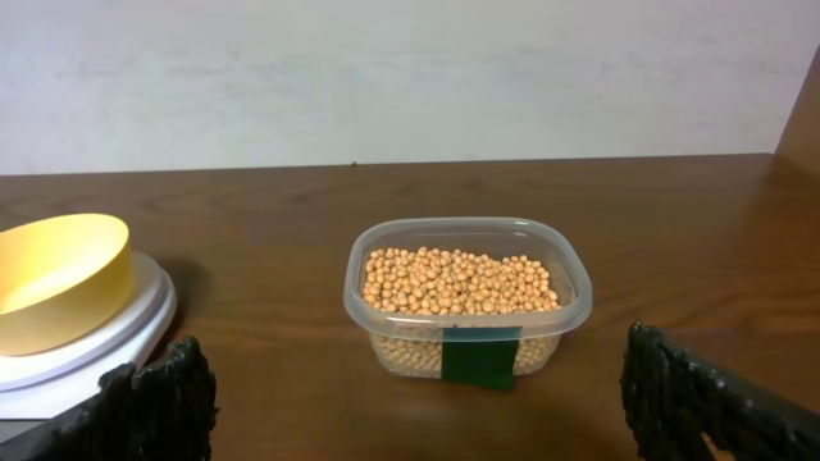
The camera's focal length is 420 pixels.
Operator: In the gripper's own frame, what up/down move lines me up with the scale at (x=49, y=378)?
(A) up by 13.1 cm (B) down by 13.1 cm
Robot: (B)
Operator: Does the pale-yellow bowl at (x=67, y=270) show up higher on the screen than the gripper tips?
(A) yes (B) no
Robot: (A)
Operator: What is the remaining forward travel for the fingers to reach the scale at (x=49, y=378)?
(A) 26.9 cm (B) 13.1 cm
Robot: (B)
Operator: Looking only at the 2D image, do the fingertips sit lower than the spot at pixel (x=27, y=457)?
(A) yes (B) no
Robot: (B)
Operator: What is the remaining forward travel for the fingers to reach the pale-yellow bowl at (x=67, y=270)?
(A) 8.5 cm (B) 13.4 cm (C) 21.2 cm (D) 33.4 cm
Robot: (C)
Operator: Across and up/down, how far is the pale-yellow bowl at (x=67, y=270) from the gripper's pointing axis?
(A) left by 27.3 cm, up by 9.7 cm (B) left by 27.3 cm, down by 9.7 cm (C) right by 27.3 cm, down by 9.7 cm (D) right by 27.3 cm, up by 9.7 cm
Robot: (B)
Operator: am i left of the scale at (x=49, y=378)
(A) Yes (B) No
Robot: (B)
